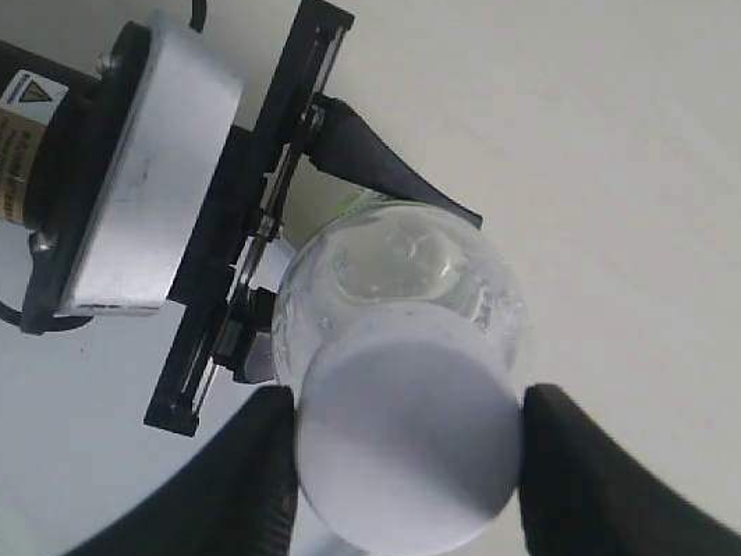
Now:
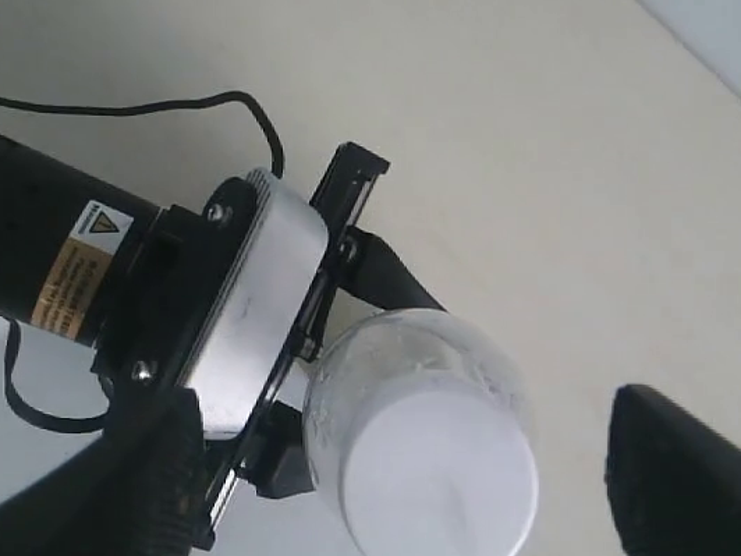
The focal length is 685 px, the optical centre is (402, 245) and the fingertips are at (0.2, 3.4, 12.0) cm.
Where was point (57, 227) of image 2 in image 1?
out of view
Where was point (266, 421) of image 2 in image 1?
[243, 307]
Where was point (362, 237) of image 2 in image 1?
[327, 104]
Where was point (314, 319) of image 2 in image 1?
[275, 196]
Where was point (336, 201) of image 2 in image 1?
[296, 66]
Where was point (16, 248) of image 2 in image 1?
out of view
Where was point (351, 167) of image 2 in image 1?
[311, 25]
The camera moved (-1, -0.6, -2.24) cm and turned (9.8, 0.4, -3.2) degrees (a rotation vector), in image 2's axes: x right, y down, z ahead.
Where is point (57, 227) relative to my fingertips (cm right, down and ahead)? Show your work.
Match in image 1: out of view, so can't triangulate
Depth by eye ≈ 23.1 cm
Right of the camera = (x - centre x) * depth / focal length = (57 - 402) * 23.1 / 685 = -11.6 cm
Down from the camera = (y - centre y) * depth / focal length = (227 - 245) * 23.1 / 685 = -0.6 cm
Offset = (right, down, depth) - fingertips = (-11.6, -0.6, 23.1) - (0.2, 3.4, 12.0) = (-11.8, -4.0, 11.1) cm
Between the fingers? no
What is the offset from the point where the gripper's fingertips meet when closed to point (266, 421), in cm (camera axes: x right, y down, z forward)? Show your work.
Match in image 1: (243, 307)
Lens distortion: small
With the camera's turn undone = (243, 307) rotated by (-9.8, -0.4, 3.2) degrees = (226, 419)
Shift in x = 226 - 266 = -40 px
Pixels from centre = 226 - 402 = -176 px
Depth = (focal length * move right - pixels from centre * move ahead) / shift = (685 * (-1) - (-176) * (-2.24)) / (-40) = (-685 - 394.24) / (-40) = -1079.24 / (-40) = 27.0 cm
Right of the camera = (x - centre x) * depth / focal length = (266 - 402) * 27.0 / 685 = -5.4 cm
Down from the camera = (y - centre y) * depth / focal length = (421 - 245) * 27.0 / 685 = 6.9 cm
Offset = (right, down, depth) - fingertips = (-5.4, 6.9, 27.0) - (0.2, 3.4, 12.0) = (-5.6, 3.5, 15.0) cm
Between the fingers? no
